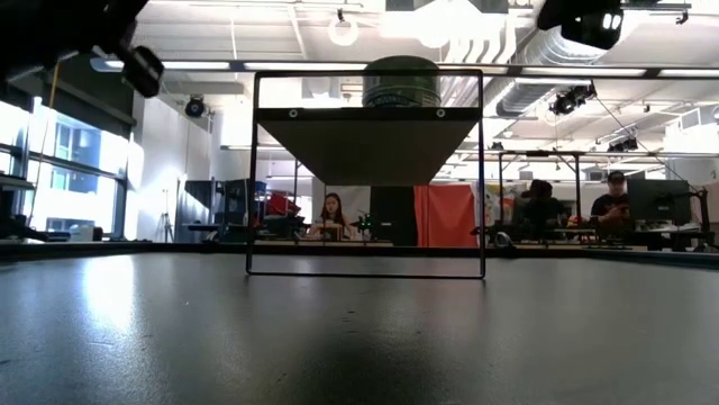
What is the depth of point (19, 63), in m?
0.357
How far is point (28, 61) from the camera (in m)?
0.358
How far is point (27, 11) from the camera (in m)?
0.324
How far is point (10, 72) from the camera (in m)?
0.368
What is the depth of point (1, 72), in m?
0.363
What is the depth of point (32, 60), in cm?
35.8
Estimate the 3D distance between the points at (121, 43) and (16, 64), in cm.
10.9
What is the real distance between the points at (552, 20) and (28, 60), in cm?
48.7
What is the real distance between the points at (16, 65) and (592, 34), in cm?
58.4
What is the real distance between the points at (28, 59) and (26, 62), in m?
0.006
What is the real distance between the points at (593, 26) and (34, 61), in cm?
56.5
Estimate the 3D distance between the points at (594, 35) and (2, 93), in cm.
61.0
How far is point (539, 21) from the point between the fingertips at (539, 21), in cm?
0.3
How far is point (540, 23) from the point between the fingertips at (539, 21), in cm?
0.3
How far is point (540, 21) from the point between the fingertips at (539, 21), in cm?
0.3
